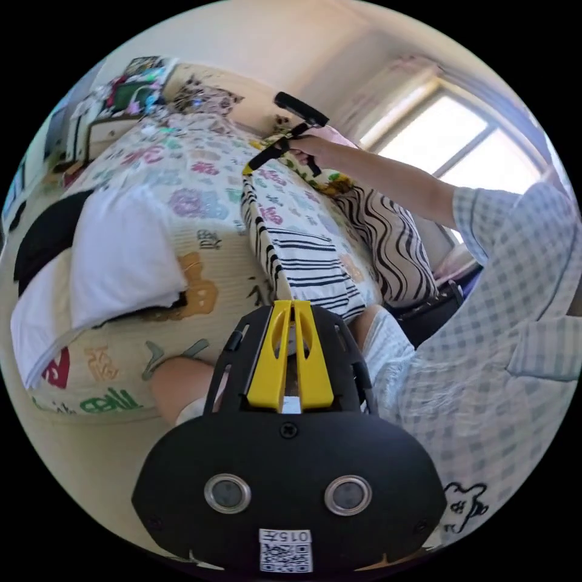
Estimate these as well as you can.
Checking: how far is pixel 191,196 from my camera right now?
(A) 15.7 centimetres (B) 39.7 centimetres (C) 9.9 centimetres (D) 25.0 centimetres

B

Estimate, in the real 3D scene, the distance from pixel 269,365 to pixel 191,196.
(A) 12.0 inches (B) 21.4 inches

B

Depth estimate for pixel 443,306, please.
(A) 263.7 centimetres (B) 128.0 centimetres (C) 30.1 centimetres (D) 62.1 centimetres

D

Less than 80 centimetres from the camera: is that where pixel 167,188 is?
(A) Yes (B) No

A

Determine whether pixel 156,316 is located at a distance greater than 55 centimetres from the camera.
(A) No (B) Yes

A

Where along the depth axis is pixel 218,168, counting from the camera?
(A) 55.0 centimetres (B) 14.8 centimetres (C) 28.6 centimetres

A

